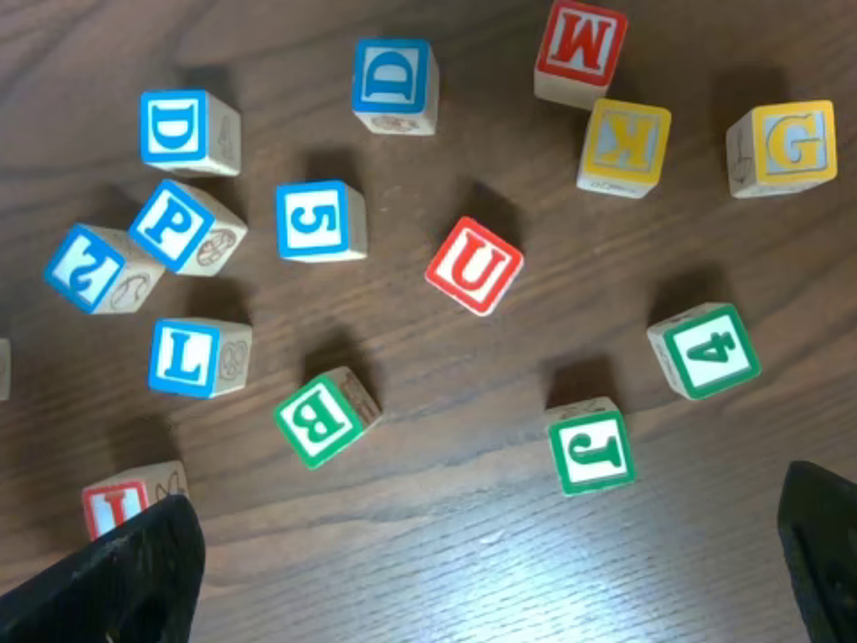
Going by the hand-eye camera, the hand must shift toward the yellow-faced cube at (x=625, y=141) up.
Relative to the gripper, the yellow-faced cube at (x=625, y=141) is on the right.
With respect to the gripper tips, the lateral displacement of the blue-lettered cube at (x=188, y=124) is 12.1 centimetres left.
From where the picture was taken, the yellow-faced cube at (x=625, y=141) is about 22.7 centimetres away.
The red-lettered cube at (x=474, y=268) lies roughly 14.9 centimetres from the fingertips.
The blue-lettered cube at (x=188, y=124) sits 24.4 centimetres from the camera.
